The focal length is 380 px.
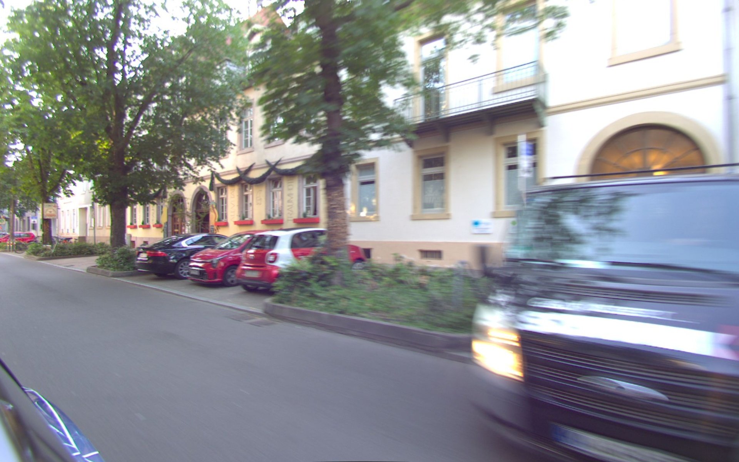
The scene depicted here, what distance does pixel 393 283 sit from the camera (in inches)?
330

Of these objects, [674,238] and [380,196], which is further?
[380,196]

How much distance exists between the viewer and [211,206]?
853 inches

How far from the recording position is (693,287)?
2.07m

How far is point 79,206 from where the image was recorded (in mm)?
38611

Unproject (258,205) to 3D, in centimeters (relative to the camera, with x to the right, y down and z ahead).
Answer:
(-512, -115, 1873)

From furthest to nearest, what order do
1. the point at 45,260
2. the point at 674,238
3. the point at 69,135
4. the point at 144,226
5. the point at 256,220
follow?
the point at 144,226
the point at 45,260
the point at 256,220
the point at 69,135
the point at 674,238

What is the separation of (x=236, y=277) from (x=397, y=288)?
4101 mm

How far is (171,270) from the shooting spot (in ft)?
37.9

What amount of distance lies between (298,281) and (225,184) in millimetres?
14661

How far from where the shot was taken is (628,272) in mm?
2416

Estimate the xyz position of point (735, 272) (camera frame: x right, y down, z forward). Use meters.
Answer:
(2.07, 0.23, 2.14)

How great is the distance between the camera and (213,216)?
21.4 m

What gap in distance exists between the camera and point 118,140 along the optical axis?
42.2ft

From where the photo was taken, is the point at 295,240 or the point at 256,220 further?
the point at 256,220

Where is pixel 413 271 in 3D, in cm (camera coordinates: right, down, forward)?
(128, 104, 994)

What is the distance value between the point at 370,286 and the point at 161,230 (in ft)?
75.2

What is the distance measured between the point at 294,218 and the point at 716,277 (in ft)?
51.7

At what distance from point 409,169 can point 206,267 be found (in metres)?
7.07

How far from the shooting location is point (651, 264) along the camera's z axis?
233 centimetres

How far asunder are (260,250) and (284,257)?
61 cm

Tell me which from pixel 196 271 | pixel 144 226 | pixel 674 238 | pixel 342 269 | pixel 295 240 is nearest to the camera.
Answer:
pixel 674 238

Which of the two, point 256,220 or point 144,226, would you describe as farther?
point 144,226
